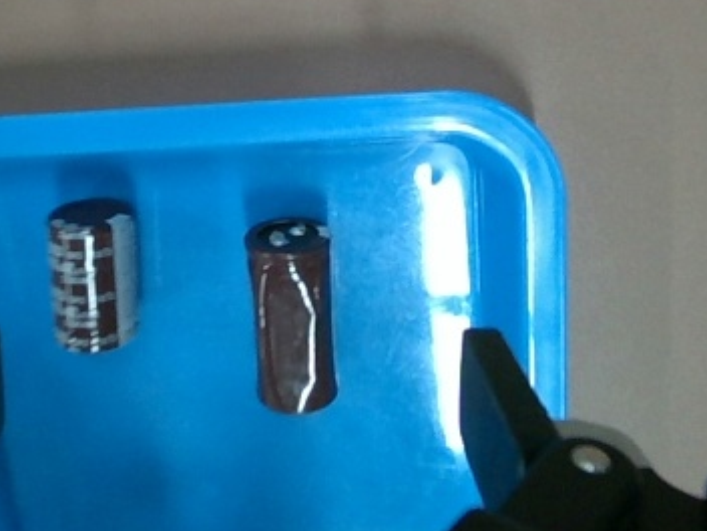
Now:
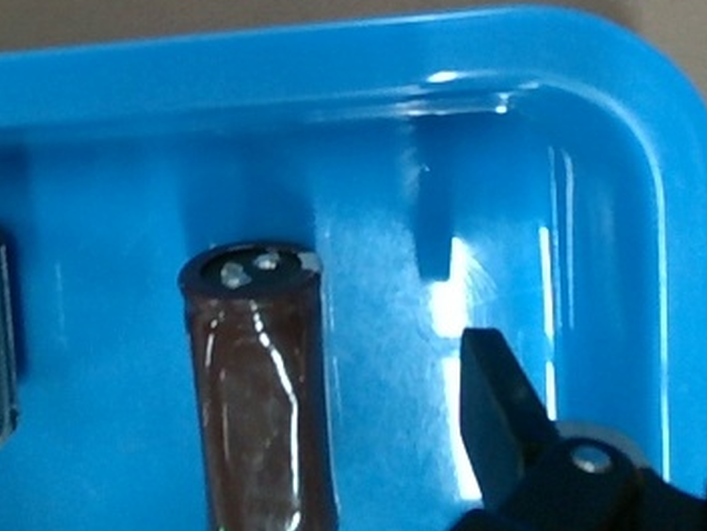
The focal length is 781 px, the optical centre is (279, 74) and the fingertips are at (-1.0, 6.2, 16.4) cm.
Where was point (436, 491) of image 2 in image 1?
[400, 376]
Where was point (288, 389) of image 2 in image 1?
[309, 307]
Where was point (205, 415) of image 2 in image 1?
[259, 319]
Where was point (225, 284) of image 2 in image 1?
[273, 244]
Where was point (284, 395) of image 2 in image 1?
[307, 311]
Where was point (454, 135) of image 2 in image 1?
[414, 157]
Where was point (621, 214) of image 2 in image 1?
[508, 212]
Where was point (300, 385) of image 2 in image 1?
[316, 306]
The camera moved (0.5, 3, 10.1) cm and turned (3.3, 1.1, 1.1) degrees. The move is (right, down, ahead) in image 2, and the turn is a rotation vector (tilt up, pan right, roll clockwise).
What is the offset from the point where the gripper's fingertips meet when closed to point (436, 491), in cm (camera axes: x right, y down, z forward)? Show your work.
Match in image 1: (400, 376)
Lens distortion: small
Without the rotation = (400, 376) rotated by (-3.3, -1.1, -1.1) degrees = (394, 426)
Disparity in y = 426 - 491 = -65 px
Pixels from centre = 426 - 74 = 352 px
Depth = (focal length * move down - pixels from centre * move ahead) / disparity = (781 * 3 - 352 * 10.1) / (-65) = (2343 - 3555.2) / (-65) = -1212.2 / (-65) = 18.6 cm
Right of the camera = (x - centre x) * depth / focal length = (436 - 279) * 18.6 / 781 = 3.7 cm
Down from the camera = (y - centre y) * depth / focal length = (491 - 74) * 18.6 / 781 = 9.9 cm
From the fingertips = (right, down, depth) - fingertips = (3.7, 9.9, 18.6) - (-1.0, 6.2, 16.4) = (4.7, 3.7, 2.2) cm
Between the fingers? no
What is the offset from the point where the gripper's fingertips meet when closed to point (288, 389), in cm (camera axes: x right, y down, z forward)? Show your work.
Match in image 1: (309, 307)
Lens distortion: small
Without the rotation = (309, 307) rotated by (-3.3, -1.1, -1.1) degrees = (299, 356)
Disparity in y = 356 - 389 = -33 px
Pixels from centre = 356 - 74 = 282 px
Depth = (focal length * move down - pixels from centre * move ahead) / disparity = (781 * 3 - 282 * 10.1) / (-33) = (2343 - 2848.2) / (-33) = -505.2 / (-33) = 15.3 cm
Right of the camera = (x - centre x) * depth / focal length = (288 - 279) * 15.3 / 781 = 0.2 cm
Down from the camera = (y - centre y) * depth / focal length = (389 - 74) * 15.3 / 781 = 6.2 cm
From the fingertips = (right, down, depth) - fingertips = (0.2, 6.2, 15.3) - (-1.0, 6.2, 16.4) = (1.2, 0.0, -1.1) cm
Between the fingers? yes
